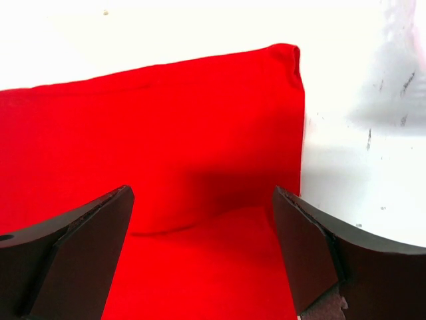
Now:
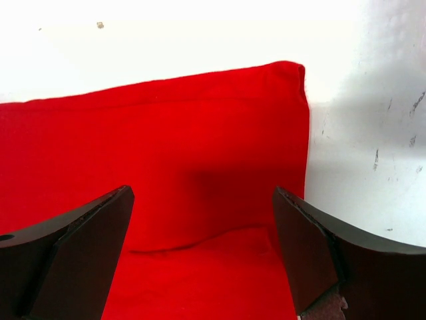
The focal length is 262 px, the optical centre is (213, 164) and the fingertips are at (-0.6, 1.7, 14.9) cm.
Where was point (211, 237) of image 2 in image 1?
[210, 217]
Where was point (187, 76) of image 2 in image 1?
[188, 60]
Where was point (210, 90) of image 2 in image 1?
[210, 74]
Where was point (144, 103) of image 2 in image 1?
[146, 88]
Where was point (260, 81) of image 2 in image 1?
[258, 65]
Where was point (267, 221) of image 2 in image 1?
[265, 201]
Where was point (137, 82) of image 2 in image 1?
[139, 67]
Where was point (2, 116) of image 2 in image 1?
[8, 101]
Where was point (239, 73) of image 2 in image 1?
[238, 56]
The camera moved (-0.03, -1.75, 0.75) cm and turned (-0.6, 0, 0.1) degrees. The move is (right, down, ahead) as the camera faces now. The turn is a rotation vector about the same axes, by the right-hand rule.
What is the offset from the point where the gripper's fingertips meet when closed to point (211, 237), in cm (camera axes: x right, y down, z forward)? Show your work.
Same point in image 1: (210, 217)
Lens distortion: small
With the camera's turn undone = (210, 217) rotated by (0.6, 0, -0.1) degrees = (210, 214)
Shift in y = 214 - 237 = -23 px
Pixels from centre = 214 - 164 = 50 px
Depth = (focal length * move down - pixels from centre * move ahead) / shift = (262 * (-1.75) - 50 * 0.75) / (-23) = (-458.5 - 37.5) / (-23) = -496 / (-23) = 21.6 cm
Right of the camera = (x - centre x) * depth / focal length = (211 - 213) * 21.6 / 262 = -0.2 cm
Down from the camera = (y - centre y) * depth / focal length = (237 - 164) * 21.6 / 262 = 6.0 cm
From the fingertips = (right, down, depth) - fingertips = (-0.2, 6.0, 21.6) - (-0.6, 1.7, 14.9) = (0.4, 4.3, 6.7) cm
Is that point where the fingertips would close? no
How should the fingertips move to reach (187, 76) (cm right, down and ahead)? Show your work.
Same point in image 1: (188, 60)
Lens distortion: small
With the camera's turn undone = (188, 60) rotated by (0.6, 0, -0.1) degrees = (188, 57)
Shift in y = 57 - 76 = -19 px
Pixels from centre = 57 - 164 = -107 px
Depth = (focal length * move down - pixels from centre * move ahead) / shift = (262 * (-1.75) - (-107) * 0.75) / (-19) = (-458.5 - (-80.25)) / (-19) = -378.25 / (-19) = 19.9 cm
Right of the camera = (x - centre x) * depth / focal length = (187 - 213) * 19.9 / 262 = -2.0 cm
Down from the camera = (y - centre y) * depth / focal length = (76 - 164) * 19.9 / 262 = -6.7 cm
From the fingertips = (right, down, depth) - fingertips = (-2.0, -6.7, 19.9) - (-0.6, 1.7, 14.9) = (-1.4, -8.4, 5.0) cm
Is that point where the fingertips would close? no
